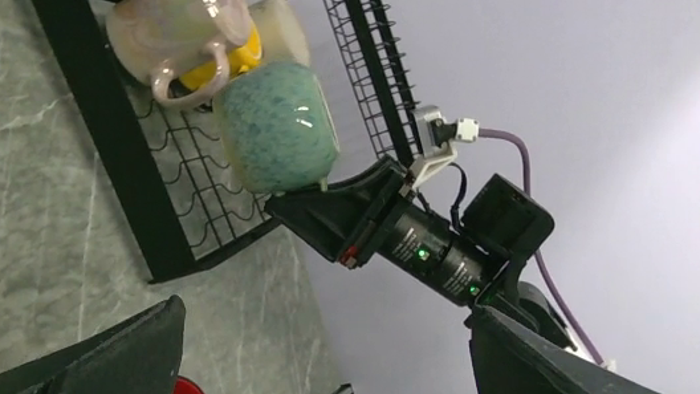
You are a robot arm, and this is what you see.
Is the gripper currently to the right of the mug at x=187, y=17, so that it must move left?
yes
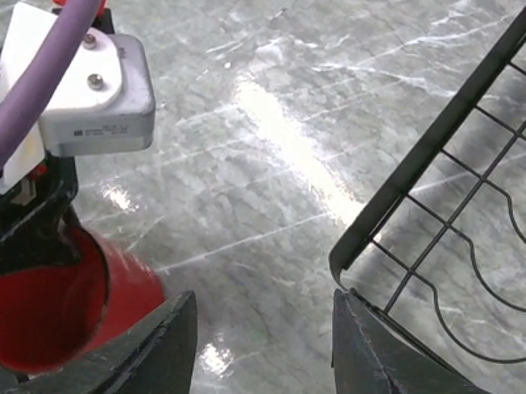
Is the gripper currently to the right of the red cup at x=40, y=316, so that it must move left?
yes
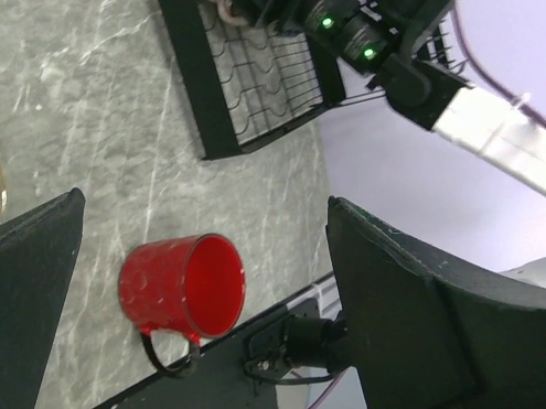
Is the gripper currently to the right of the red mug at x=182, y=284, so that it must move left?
yes
